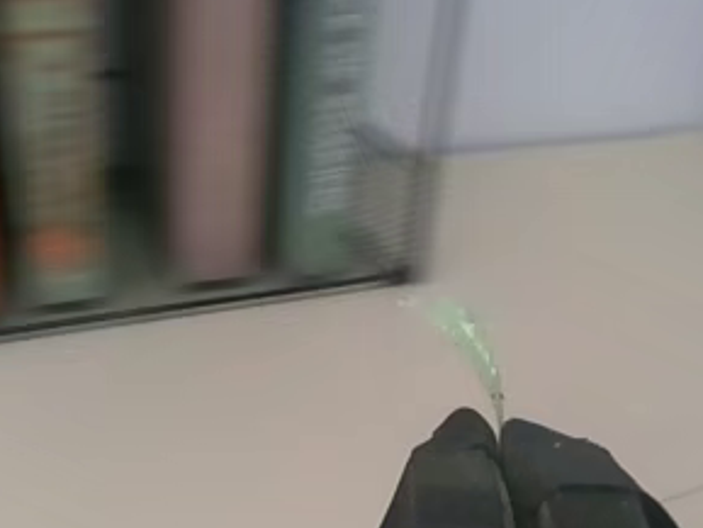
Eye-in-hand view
1. Which one's further back, pixel (541, 468) or pixel (186, 40)?
A. pixel (541, 468) B. pixel (186, 40)
B
2. Quick one: depth of pixel (186, 57)?
A. 0.310 metres B. 0.485 metres C. 0.757 metres D. 1.183 metres
B
3. Could you check if pixel (15, 173) is closer to the camera than 0.9 metres?
A. Yes B. No
A
4. how far is it pixel (327, 173) to pixel (186, 40)
A. 0.158 metres B. 0.098 metres
B
5. what's the real distance pixel (79, 229) to pixel (15, 173)
A. 0.022 metres B. 0.039 metres C. 0.007 metres D. 0.013 metres
B
6. Which one's nearer, pixel (35, 69) or pixel (327, 173)?
A. pixel (35, 69) B. pixel (327, 173)
A
7. I want to know how far pixel (79, 229) is from the camera.
A. 0.179 metres B. 0.483 metres C. 0.109 metres D. 0.294 metres
B
